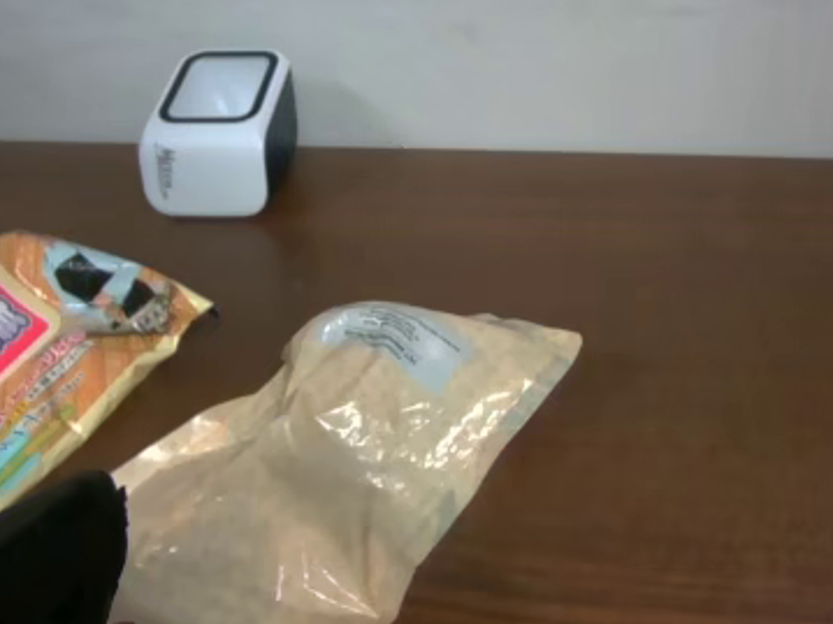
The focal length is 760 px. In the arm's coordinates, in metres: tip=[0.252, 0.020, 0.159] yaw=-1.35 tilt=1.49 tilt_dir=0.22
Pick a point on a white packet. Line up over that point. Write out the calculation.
White packet: at (298, 495)
Going straight down, the gripper lands: below the image
Gap right in the image ~ -0.069 m
Gap up in the image ~ 0.121 m
Image right, in the arm's axes = (cos(yaw), sin(yaw)) = (cos(-1.35), sin(-1.35)) = (0.219, -0.976)
Image up, in the arm's axes = (-sin(yaw), cos(yaw)) = (0.976, 0.219)
Move = gap right * image right + gap up * image up = -0.069 * (0.219, -0.976) + 0.121 * (0.976, 0.219) = (0.103, 0.094) m
New position = tip + move = (0.252, 0.020) + (0.103, 0.094) = (0.355, 0.114) m
Length of the move = sqrt(0.103**2 + 0.094**2) = 0.139 m
Already lined up (within 0.02 m)? 0.139 >= 0.02, so no
